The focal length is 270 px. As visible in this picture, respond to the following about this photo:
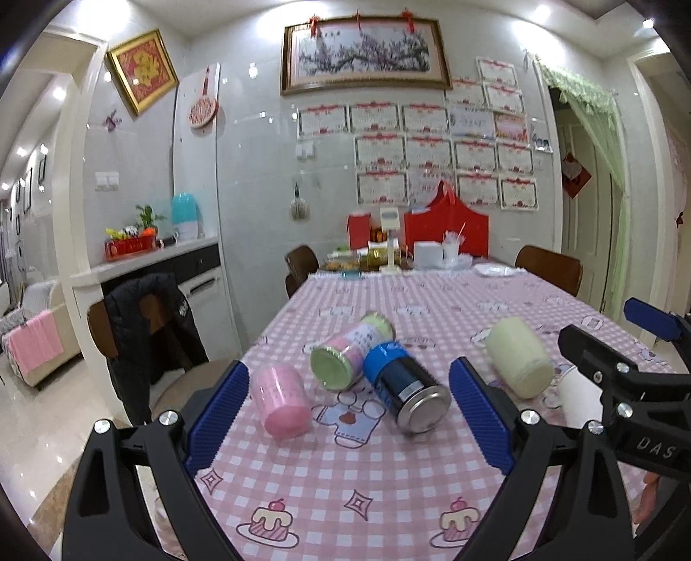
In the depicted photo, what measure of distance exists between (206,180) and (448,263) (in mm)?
1421

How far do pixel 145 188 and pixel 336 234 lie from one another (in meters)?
1.17

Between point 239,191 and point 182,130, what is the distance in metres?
0.65

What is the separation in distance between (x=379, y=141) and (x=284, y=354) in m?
1.25

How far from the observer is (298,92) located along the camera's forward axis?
3.932 feet

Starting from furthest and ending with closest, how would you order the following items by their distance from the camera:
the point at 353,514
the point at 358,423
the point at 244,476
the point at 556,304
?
the point at 556,304 > the point at 358,423 > the point at 244,476 > the point at 353,514

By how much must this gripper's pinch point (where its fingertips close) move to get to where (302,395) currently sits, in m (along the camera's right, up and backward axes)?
(-0.048, -0.080, -0.139)

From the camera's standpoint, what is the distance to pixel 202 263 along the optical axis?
1317 mm

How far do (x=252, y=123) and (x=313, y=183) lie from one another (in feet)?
1.81

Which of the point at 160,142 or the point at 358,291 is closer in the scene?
the point at 358,291

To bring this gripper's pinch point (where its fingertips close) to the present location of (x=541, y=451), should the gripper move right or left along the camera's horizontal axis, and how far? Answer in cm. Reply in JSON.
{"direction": "right", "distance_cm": 5.7}

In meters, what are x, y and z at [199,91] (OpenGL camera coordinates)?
(-0.965, 1.285, -1.176)

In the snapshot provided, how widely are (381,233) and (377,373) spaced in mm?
1054

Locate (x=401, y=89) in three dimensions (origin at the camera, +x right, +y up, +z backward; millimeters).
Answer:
(302, 1099, -1151)

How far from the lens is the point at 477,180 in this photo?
4.153 ft

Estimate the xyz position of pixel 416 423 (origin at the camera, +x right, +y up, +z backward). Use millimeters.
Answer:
(70, -137, -239)

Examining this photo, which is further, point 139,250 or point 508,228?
point 508,228

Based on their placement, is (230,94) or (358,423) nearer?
(358,423)

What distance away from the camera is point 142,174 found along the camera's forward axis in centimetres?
108.1

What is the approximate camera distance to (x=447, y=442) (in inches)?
9.24

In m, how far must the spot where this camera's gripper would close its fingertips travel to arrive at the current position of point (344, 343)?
0.21

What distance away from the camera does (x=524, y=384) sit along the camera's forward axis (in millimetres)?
256

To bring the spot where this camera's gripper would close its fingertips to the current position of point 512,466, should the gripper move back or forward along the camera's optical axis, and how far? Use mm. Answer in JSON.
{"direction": "back", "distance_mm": 75}

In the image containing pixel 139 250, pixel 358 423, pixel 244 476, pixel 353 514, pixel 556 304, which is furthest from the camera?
pixel 139 250

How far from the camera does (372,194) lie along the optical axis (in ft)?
4.42

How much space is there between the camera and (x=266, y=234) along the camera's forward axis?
145.6 centimetres

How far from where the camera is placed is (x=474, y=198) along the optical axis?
4.258 ft
